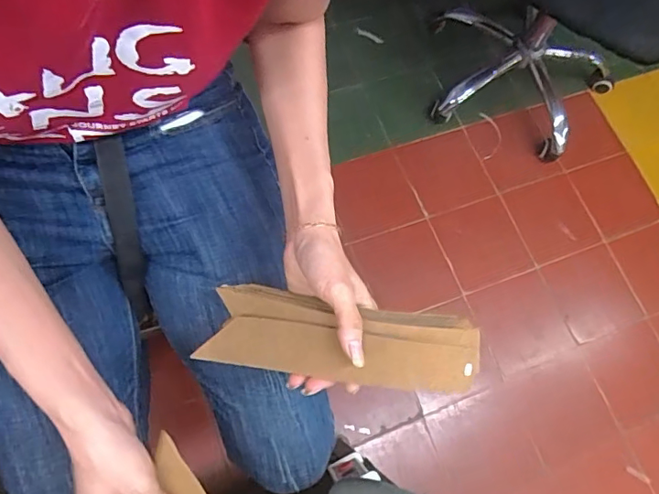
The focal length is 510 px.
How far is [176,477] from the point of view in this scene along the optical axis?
410 mm

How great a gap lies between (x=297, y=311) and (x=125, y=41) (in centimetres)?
22.8

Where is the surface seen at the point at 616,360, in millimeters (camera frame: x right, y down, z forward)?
(642, 255, 1152)

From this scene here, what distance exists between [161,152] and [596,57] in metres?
1.170

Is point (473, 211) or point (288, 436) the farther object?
point (473, 211)

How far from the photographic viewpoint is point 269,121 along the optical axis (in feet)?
1.501

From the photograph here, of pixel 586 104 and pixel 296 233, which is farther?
pixel 586 104

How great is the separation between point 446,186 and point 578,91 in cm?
48.2

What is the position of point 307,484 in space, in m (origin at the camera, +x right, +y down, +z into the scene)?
(-0.024, 0.252, 0.547)

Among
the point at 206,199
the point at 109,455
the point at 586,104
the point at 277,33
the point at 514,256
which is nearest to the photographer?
the point at 109,455

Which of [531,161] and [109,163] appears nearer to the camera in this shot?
[109,163]

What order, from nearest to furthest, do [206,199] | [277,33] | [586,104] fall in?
[277,33] < [206,199] < [586,104]

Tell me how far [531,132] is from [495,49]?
0.863 ft

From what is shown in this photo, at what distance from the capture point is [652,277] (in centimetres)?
123.3

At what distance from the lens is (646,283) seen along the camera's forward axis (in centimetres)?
123.0

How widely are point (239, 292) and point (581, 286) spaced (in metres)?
1.010

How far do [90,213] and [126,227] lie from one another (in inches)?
1.40

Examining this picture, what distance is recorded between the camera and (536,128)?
1305 millimetres

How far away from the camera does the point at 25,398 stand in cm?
46.8

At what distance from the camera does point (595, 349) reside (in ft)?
3.796

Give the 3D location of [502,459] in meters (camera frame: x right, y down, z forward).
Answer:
(0.355, 0.436, 1.055)

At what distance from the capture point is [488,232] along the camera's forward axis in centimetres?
122.1

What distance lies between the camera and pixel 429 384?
413 mm
